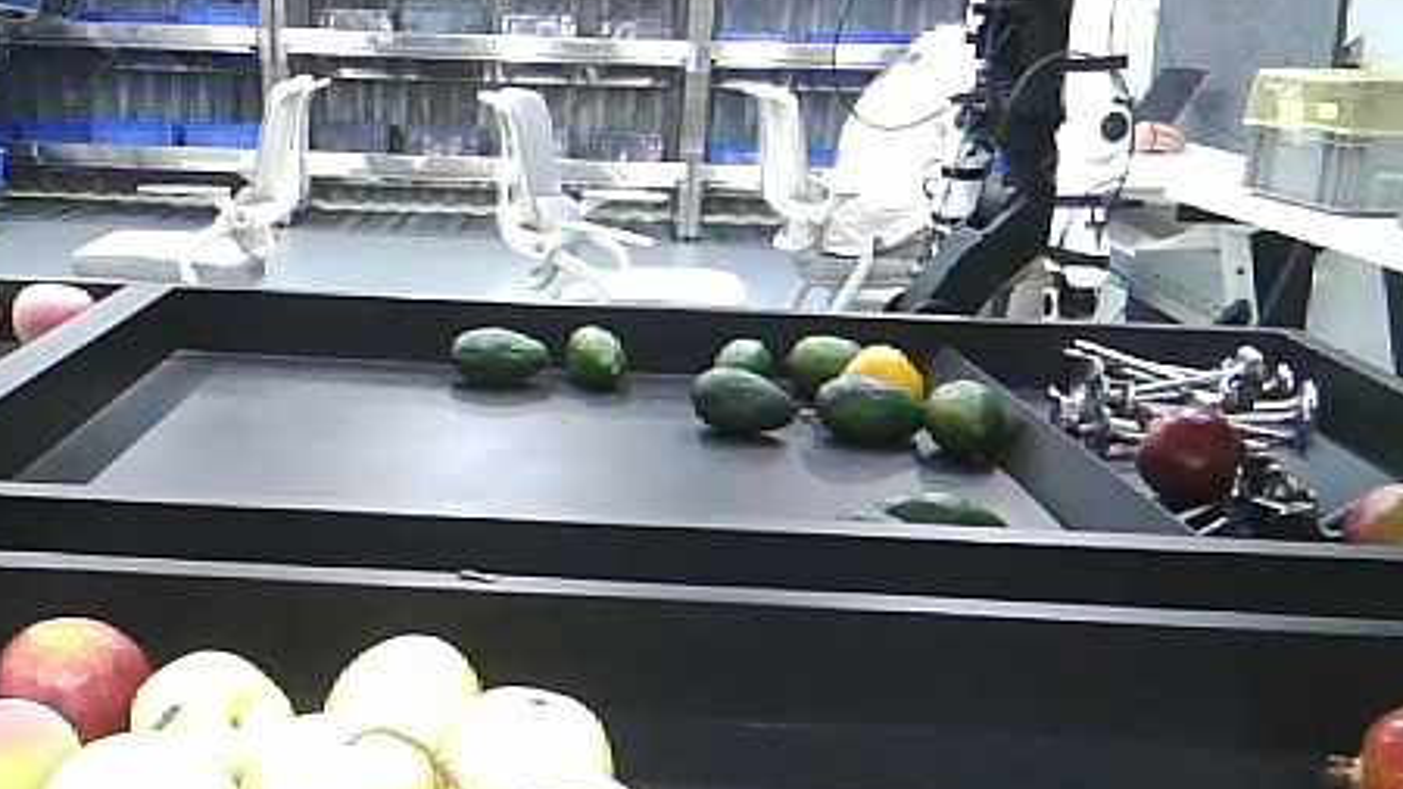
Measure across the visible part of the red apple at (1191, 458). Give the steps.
Physical span ≈ 7.2 cm
Endpoints: (1177, 413), (1205, 499)
Span in pixels = √((1205 - 1177)² + (499 - 413)²) = 90 px
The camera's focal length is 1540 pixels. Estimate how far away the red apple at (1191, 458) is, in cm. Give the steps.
Depth = focal length × physical span / span in pixels = 1540 × 7.2 / 90 = 123.2 cm
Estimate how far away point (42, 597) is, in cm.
84.9
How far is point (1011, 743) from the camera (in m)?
0.827
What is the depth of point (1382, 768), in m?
0.710
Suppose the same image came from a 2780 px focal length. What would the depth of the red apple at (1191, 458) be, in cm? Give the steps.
Depth = focal length × physical span / span in pixels = 2780 × 7.2 / 90 = 222.4 cm
